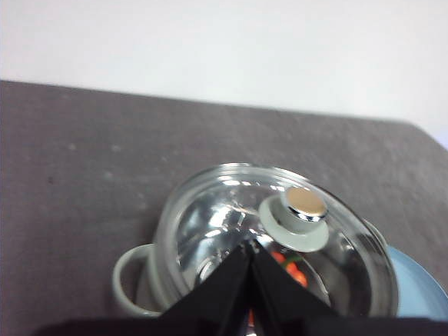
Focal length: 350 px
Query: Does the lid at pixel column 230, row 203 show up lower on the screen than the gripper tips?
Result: no
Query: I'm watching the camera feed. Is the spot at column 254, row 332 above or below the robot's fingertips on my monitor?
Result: below
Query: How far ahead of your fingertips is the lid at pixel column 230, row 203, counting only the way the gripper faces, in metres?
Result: 0.247 m
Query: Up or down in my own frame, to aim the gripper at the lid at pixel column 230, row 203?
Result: down
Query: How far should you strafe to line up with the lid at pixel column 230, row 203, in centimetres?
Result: 2.1 cm to the left
